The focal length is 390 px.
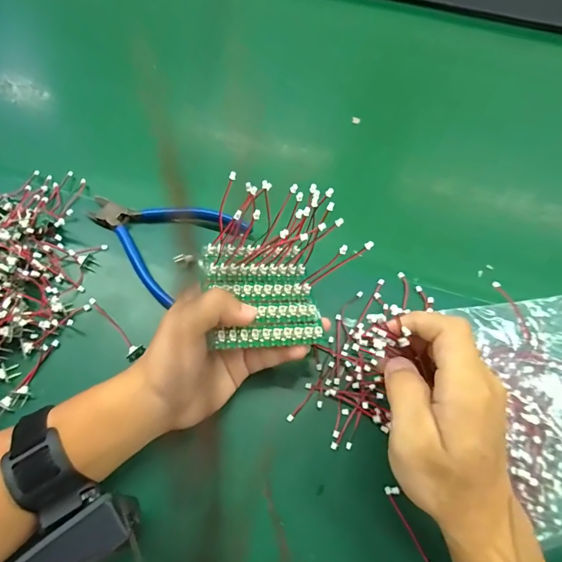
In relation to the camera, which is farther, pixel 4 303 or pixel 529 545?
pixel 4 303

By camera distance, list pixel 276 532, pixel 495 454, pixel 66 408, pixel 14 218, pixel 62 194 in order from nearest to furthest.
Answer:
pixel 495 454, pixel 66 408, pixel 276 532, pixel 14 218, pixel 62 194

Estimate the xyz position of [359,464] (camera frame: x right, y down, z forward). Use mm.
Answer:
(57, 134, 279)

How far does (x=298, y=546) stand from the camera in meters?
0.258

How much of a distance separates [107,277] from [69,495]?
0.564 ft

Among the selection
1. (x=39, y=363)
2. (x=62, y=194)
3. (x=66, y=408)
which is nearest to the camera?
(x=66, y=408)

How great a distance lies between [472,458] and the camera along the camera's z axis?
7.79 inches

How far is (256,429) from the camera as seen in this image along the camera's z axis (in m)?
0.289

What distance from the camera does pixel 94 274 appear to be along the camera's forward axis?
331 millimetres

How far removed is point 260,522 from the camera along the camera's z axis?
26.5 centimetres

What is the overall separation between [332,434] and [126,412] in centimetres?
15.0

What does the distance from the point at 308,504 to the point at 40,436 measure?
18.4 centimetres

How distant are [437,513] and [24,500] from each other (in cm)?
23.0

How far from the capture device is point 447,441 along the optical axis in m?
0.198

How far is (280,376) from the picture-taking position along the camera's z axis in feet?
0.999

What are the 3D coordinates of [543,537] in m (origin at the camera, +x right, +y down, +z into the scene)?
(0.181, 0.179, 0.269)

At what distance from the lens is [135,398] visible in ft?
0.741

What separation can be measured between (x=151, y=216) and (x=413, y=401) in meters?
0.265

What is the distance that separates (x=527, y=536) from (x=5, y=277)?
0.395 metres

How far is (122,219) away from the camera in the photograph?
34.1cm

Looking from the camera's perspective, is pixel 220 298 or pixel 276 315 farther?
pixel 276 315

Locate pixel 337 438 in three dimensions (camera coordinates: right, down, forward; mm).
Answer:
(41, 118, 285)
